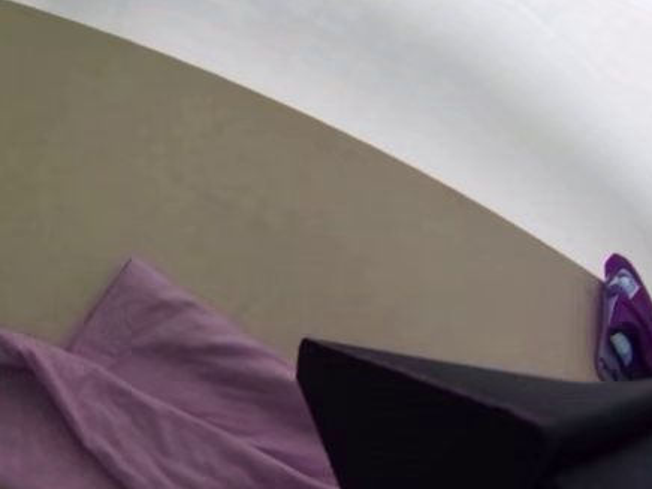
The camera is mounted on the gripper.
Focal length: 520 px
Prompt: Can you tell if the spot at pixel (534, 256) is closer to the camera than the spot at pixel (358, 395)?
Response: nope

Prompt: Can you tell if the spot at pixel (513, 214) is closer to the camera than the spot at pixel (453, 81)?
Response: nope

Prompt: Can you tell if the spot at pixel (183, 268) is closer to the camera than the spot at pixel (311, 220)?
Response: yep

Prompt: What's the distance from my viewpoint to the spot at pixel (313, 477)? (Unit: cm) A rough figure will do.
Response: roughly 31 cm

